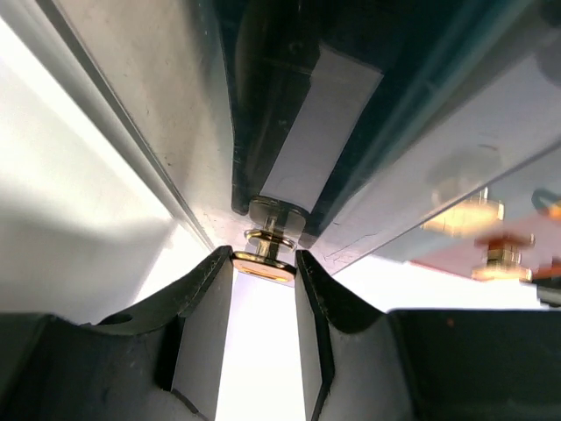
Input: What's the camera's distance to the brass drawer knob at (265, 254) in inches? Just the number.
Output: 5.7
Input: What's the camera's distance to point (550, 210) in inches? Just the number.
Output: 6.1
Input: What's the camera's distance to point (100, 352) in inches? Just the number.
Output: 1.8
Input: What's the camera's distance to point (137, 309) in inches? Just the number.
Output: 3.2
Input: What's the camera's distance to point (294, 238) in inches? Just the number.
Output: 6.0
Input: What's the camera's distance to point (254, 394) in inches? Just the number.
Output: 20.7
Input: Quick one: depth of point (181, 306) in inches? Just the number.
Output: 3.3
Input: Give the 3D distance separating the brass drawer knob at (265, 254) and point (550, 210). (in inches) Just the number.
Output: 5.2
